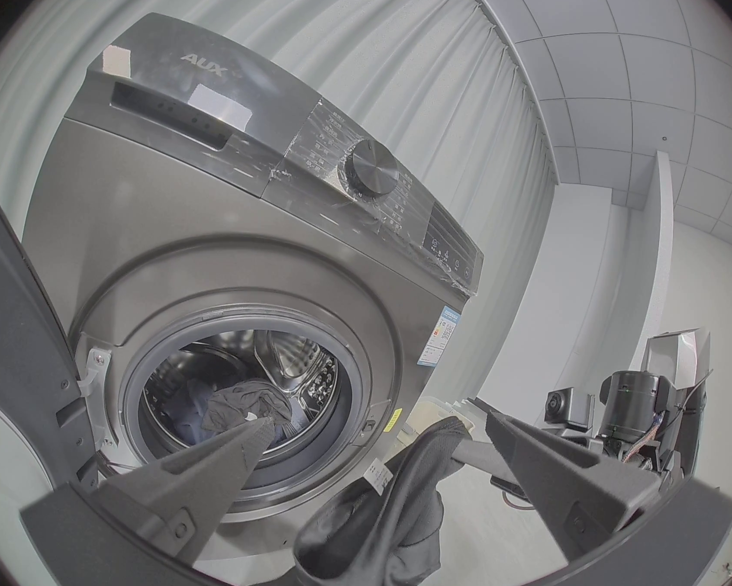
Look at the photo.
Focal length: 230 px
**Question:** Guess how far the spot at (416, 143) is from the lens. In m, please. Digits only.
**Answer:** 0.892

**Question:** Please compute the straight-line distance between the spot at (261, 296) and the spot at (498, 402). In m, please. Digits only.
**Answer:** 2.630

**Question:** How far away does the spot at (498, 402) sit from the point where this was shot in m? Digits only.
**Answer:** 2.018

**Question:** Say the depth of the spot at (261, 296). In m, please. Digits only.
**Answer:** 0.215

